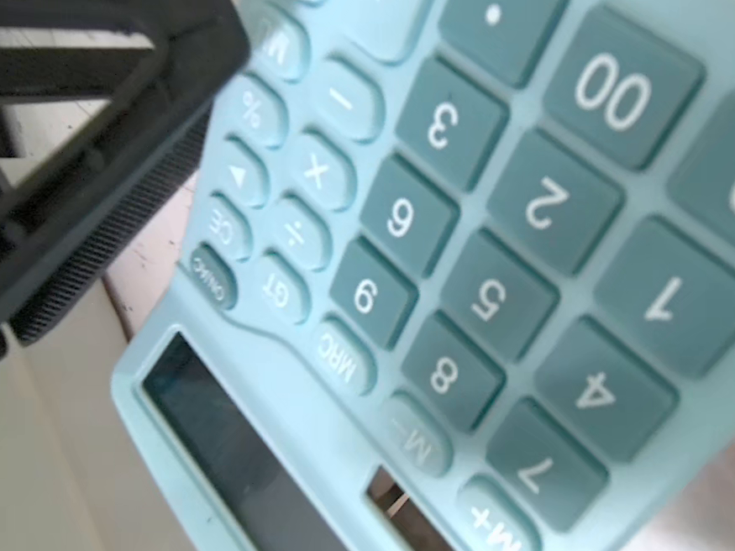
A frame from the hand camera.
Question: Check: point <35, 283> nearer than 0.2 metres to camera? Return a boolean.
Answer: True

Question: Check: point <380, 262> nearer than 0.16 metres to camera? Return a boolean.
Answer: True

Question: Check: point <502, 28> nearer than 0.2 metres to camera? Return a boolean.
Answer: True

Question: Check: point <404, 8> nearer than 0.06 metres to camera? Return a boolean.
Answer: False

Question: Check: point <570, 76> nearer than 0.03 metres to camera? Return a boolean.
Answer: False

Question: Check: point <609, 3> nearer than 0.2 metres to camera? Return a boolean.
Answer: True

